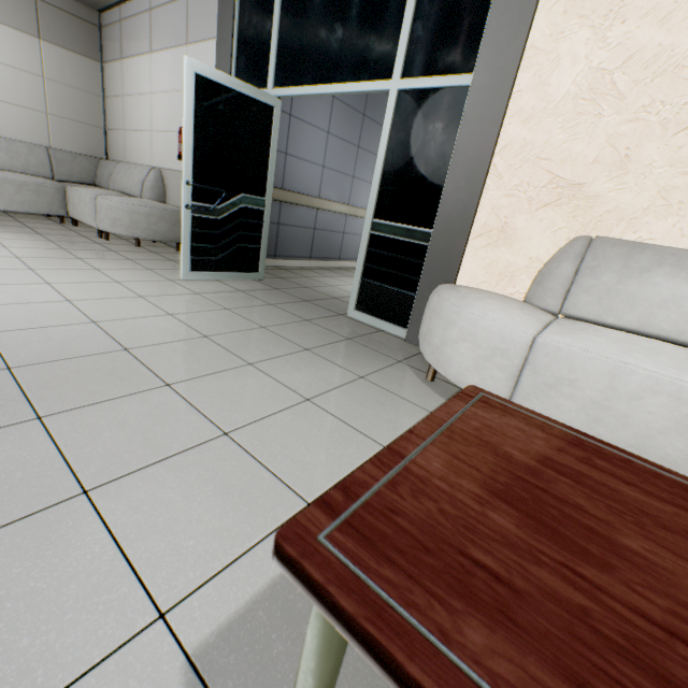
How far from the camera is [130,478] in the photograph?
116 cm

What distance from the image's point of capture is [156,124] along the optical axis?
5195 mm

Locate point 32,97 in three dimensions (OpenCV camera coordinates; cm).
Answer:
(-491, -389, 543)

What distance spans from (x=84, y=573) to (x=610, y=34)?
11.1 ft

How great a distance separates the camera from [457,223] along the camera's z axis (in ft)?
8.68

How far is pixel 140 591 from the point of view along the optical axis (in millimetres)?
851

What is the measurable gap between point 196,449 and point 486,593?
1185mm

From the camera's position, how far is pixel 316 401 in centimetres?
185

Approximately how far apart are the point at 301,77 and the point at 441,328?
3.08 metres

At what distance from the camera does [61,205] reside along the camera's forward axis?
215 inches

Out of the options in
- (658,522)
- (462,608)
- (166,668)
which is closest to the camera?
(462,608)

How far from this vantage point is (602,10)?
6.48 feet

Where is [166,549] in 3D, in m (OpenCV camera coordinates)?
(-0.50, 0.57, 0.96)

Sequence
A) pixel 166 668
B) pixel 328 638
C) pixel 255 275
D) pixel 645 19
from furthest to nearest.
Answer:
pixel 255 275 → pixel 645 19 → pixel 166 668 → pixel 328 638

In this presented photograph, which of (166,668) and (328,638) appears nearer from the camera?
(328,638)

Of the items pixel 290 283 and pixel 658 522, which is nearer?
pixel 658 522

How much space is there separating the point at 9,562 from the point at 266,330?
1.98m

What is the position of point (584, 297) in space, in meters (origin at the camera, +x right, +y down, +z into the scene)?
(1.40, -0.27, 2.01)

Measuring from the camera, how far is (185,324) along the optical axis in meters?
2.54

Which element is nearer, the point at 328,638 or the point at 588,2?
the point at 328,638

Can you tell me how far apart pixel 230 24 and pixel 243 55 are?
35cm

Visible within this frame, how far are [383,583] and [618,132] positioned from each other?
2.71 m

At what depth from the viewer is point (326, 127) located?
5.37 metres
